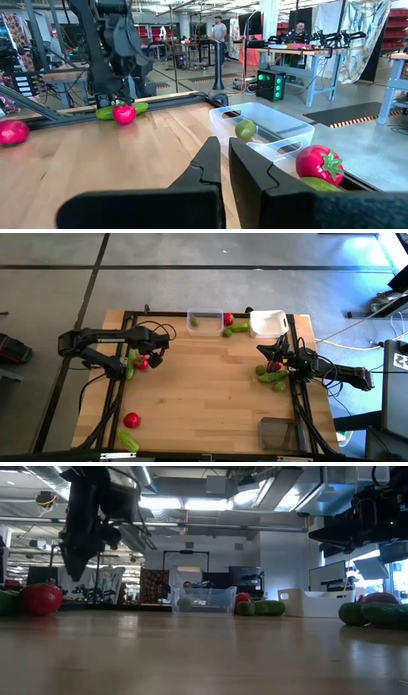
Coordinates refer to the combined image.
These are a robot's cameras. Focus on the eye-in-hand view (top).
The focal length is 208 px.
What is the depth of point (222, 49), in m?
3.907
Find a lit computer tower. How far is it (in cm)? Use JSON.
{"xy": [270, 84], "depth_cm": 336.5}
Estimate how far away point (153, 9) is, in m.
4.736
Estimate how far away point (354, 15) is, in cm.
384.2
